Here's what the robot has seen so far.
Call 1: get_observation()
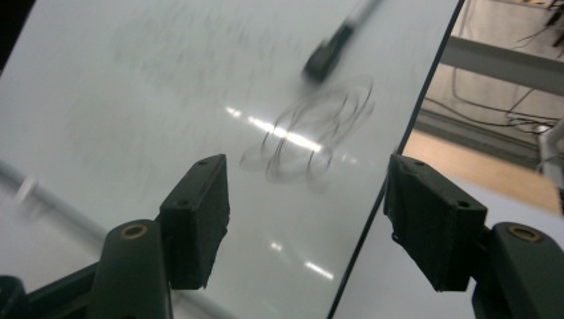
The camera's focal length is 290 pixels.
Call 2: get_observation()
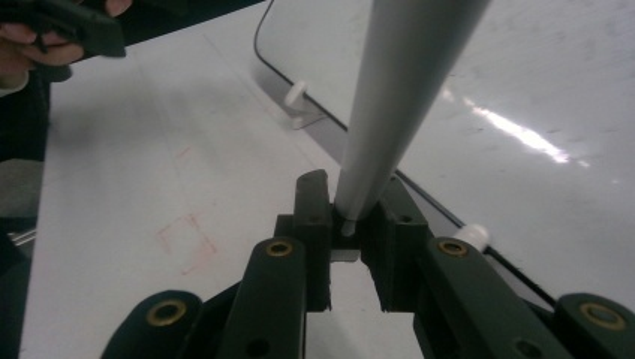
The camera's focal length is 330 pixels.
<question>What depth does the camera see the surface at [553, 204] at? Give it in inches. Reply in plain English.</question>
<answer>The scene depth at the surface at [553, 204] is 5.2 inches.</answer>
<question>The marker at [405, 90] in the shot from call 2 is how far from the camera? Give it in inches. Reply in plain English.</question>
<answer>The marker at [405, 90] in the shot from call 2 lies at roughly 1.7 inches from the camera.</answer>
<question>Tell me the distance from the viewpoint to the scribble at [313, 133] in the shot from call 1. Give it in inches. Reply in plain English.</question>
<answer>Seen from the camera, the scribble at [313, 133] in the shot from call 1 lies at a depth of 7.9 inches.</answer>
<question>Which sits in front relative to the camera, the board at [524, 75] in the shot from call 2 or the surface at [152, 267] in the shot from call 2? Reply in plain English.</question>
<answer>The nearer to the camera, of the board at [524, 75] in the shot from call 2 and the surface at [152, 267] in the shot from call 2, is the board at [524, 75] in the shot from call 2.</answer>
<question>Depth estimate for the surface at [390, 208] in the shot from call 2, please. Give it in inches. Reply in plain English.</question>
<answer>As far as I can tell, the surface at [390, 208] in the shot from call 2 is 3.1 inches from the camera.</answer>
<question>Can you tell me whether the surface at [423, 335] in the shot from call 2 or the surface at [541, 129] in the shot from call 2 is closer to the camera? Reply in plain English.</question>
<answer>Of the surface at [423, 335] in the shot from call 2 and the surface at [541, 129] in the shot from call 2, the camera is closer to the surface at [423, 335] in the shot from call 2.</answer>
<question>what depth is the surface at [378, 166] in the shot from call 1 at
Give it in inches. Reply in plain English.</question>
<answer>The surface at [378, 166] in the shot from call 1 is at a depth of 7.3 inches.</answer>
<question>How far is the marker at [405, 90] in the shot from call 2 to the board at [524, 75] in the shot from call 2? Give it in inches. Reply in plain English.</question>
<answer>The board at [524, 75] in the shot from call 2 lies at a distance from the marker at [405, 90] in the shot from call 2 of about 5.6 inches.</answer>
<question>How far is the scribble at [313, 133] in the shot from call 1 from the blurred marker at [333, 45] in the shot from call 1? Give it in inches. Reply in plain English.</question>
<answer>A string stretched from the scribble at [313, 133] in the shot from call 1 to the blurred marker at [333, 45] in the shot from call 1 would measure 2.5 inches.</answer>
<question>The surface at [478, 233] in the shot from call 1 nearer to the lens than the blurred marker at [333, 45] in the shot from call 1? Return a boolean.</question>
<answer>True</answer>
